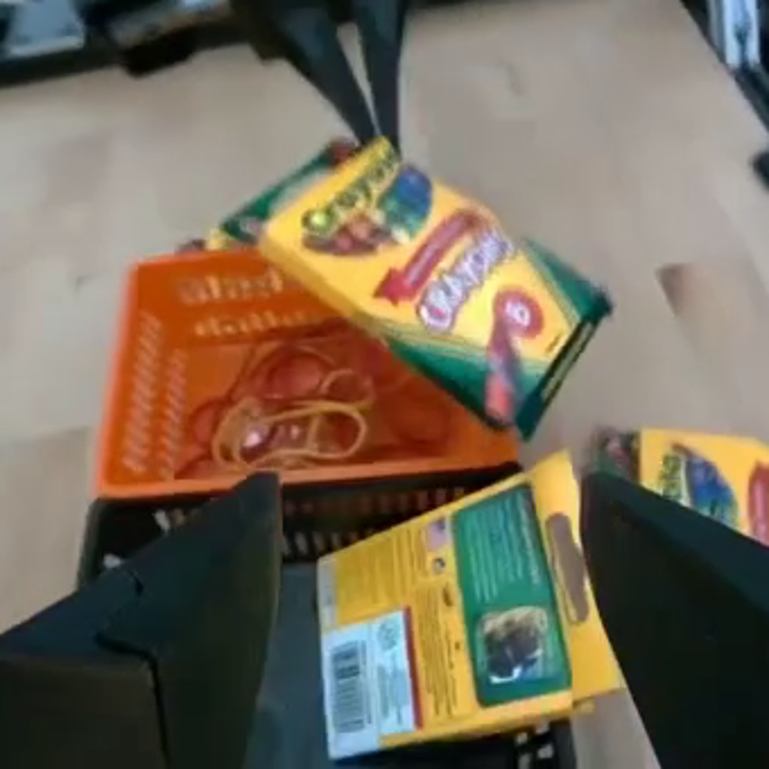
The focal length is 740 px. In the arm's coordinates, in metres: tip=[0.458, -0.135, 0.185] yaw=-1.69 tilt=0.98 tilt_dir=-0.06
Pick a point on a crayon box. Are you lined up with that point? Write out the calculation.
Crayon box: at (458, 611)
Spot straight below the gripper: (438, 703)
Offset right in the picture ≈ 0.008 m
Offset up in the picture ≈ 0.026 m
Picture right, in the arm's axes = (cos(yaw), sin(yaw)) = (cos(-1.69), sin(-1.69)) = (-0.119, -0.993)
Picture up, in the arm's axes = (-sin(yaw), cos(yaw)) = (0.993, -0.119)
Move = offset right × picture right + offset up × picture up = 0.008 × (-0.119, -0.993) + 0.026 × (0.993, -0.119) = (0.025, -0.011) m
Target = tip + move = (0.458, -0.135) + (0.025, -0.011) = (0.483, -0.146) m
Distance to move = √(0.025² + (-0.011)²) = 0.027 m
Lined up (within 0.02 m)? 0.027 ≥ 0.02, so no
